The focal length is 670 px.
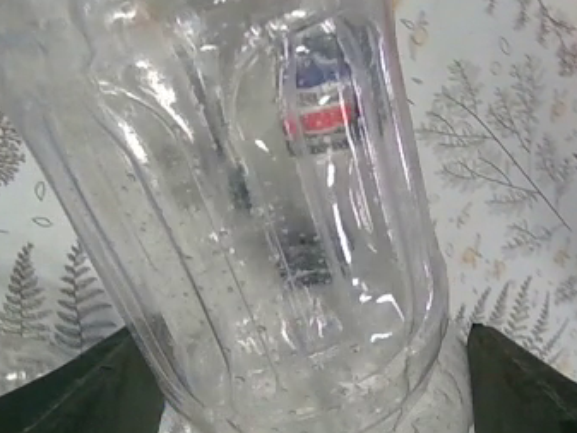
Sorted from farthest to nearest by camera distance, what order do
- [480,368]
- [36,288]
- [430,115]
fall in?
[430,115] → [36,288] → [480,368]

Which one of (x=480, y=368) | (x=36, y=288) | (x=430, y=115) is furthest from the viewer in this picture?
(x=430, y=115)

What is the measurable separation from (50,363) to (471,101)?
0.231 m

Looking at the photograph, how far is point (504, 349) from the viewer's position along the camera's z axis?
0.390 feet

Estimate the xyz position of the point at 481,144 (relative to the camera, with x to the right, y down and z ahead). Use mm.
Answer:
(103, -38, 353)

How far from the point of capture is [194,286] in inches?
5.17

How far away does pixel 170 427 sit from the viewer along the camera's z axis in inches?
12.60

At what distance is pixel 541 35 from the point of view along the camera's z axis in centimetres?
34.5

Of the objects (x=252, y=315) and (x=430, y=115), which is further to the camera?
(x=430, y=115)

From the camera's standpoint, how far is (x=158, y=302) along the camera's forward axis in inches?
5.17

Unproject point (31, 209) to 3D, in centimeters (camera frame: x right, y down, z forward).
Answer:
(-9.3, -0.2, 24.8)

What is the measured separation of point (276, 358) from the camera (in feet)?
0.442

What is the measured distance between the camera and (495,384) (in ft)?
0.385

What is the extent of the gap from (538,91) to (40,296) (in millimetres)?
270

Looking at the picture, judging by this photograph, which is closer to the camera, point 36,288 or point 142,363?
point 142,363

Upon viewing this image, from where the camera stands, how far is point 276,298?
0.443ft

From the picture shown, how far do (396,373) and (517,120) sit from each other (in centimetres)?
25.7

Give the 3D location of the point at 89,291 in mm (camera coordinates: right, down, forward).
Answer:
(-79, 30, 272)

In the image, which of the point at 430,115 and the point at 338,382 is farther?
the point at 430,115

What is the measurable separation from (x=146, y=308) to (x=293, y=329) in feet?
0.097

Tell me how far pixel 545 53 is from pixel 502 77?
0.102 ft

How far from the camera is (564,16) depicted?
0.348m
